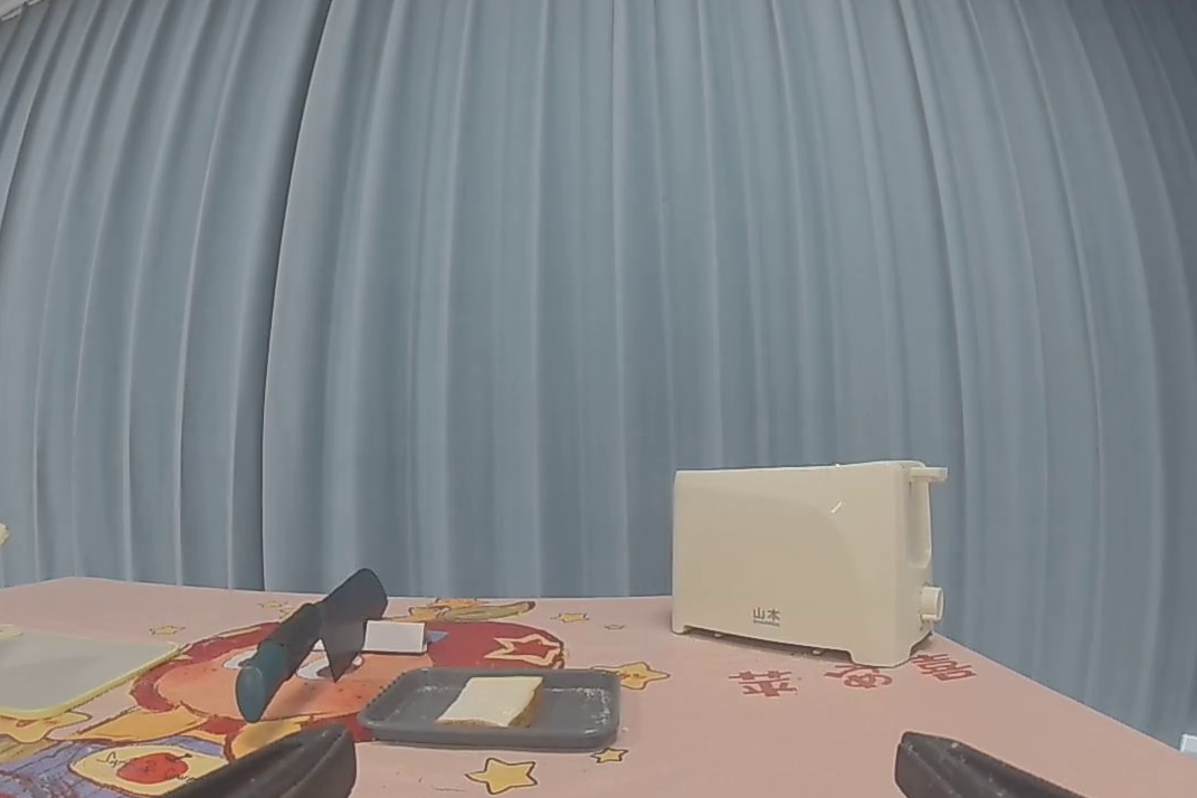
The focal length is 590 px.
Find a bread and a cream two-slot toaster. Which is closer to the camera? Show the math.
Bread: pixel (492, 701), depth: about 34.7 cm
Cream two-slot toaster: pixel (813, 558), depth: about 45.5 cm
Comparison: 34.7 < 45.5
Closer to the camera: bread
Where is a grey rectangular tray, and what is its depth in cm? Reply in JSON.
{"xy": [581, 701], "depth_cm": 37.1}
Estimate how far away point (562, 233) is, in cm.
125.1
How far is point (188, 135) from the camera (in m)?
1.26
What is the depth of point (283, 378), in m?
1.21
